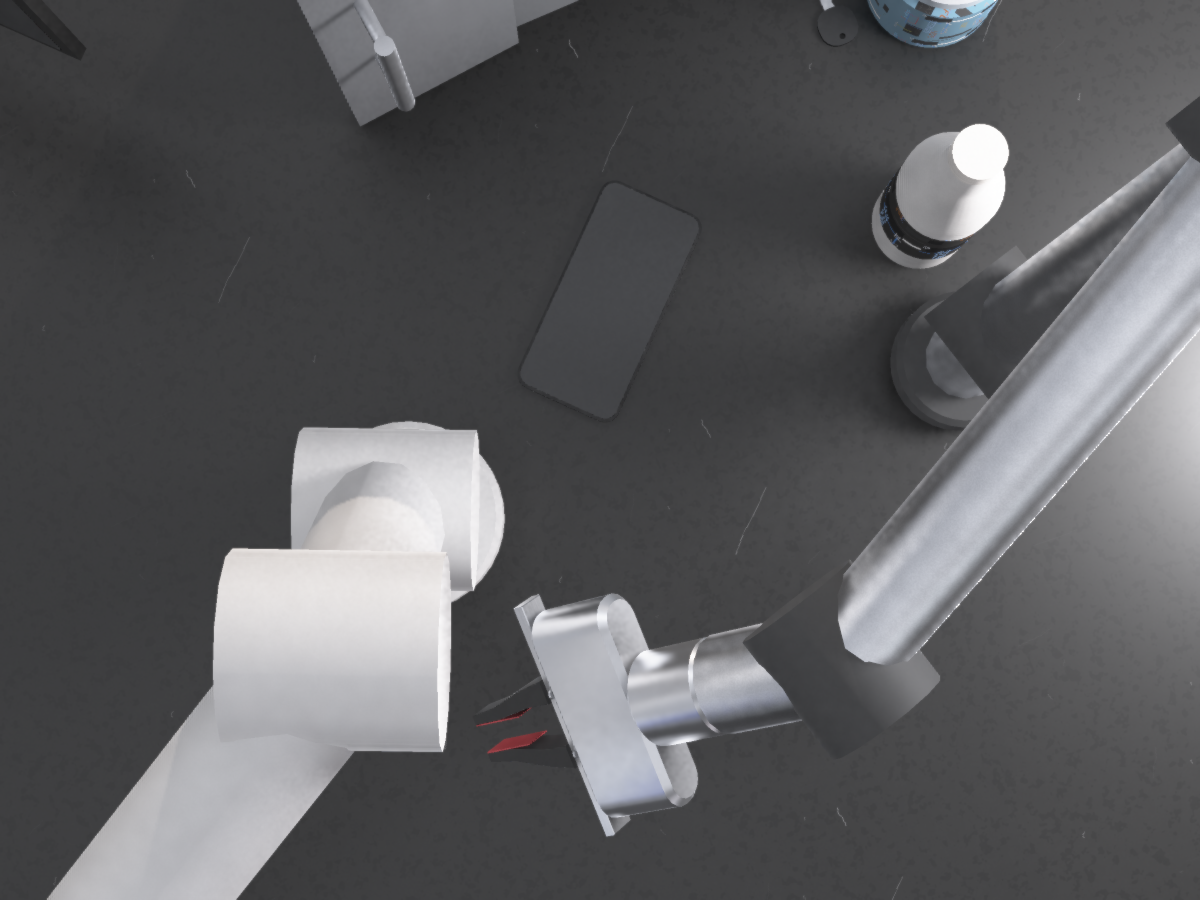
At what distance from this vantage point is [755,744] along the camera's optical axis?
1424 mm

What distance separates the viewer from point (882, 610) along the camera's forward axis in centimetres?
103.9

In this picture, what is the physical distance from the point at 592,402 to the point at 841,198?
0.206 metres

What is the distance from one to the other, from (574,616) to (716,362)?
33.7 centimetres

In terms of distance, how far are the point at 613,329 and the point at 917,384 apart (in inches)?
7.63

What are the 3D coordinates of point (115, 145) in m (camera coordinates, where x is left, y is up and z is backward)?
(0.310, 0.195, -1.447)

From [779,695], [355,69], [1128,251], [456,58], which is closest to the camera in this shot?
[1128,251]

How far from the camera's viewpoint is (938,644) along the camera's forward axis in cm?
142.9

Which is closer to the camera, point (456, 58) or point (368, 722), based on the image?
point (368, 722)

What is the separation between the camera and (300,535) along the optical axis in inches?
48.42

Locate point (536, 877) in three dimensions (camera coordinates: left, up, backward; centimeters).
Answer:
(4.0, -26.8, -141.9)

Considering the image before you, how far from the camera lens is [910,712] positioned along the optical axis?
142.6 cm

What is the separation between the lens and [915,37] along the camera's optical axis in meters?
1.428

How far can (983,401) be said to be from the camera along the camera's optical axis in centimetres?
140.3

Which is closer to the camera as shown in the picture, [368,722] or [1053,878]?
[368,722]

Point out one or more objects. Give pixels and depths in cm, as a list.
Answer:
- bottle (941, 196): 127.4 cm

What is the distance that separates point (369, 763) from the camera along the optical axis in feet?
4.668

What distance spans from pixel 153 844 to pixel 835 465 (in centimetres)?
57.1
